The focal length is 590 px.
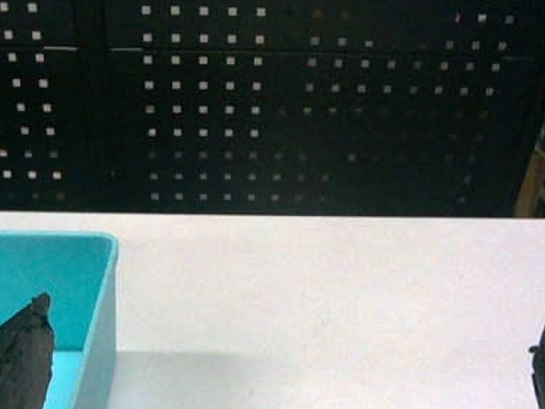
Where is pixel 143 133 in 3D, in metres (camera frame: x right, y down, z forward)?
(-0.186, -0.103, 0.834)

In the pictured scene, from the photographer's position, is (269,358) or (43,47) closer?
(269,358)

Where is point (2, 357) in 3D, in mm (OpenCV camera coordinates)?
(-38, 22, 81)

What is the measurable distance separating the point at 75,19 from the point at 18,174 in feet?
0.844

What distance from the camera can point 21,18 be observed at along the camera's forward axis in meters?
0.733

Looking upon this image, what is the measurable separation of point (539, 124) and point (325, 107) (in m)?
0.307

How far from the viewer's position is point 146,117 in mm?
819

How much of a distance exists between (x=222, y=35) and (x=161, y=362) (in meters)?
0.489

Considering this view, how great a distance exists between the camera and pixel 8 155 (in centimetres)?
83.5

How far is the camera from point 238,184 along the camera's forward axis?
35.08 inches

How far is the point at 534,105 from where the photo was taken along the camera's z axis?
86.4cm

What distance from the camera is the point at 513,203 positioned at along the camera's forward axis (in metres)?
0.949

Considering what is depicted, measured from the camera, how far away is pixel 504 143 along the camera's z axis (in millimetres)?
893

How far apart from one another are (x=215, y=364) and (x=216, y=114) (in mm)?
476

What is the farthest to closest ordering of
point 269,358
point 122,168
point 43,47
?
point 122,168 > point 43,47 > point 269,358

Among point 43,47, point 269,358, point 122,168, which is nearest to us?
point 269,358

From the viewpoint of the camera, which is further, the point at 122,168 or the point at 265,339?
the point at 122,168

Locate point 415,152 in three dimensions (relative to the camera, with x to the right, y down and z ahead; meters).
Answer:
(0.213, -0.078, 0.889)

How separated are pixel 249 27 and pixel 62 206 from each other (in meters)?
0.396

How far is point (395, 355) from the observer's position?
0.442 metres

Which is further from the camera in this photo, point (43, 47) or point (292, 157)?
point (292, 157)

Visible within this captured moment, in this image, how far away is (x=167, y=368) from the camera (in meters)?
0.414

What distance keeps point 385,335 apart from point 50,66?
1.881 ft
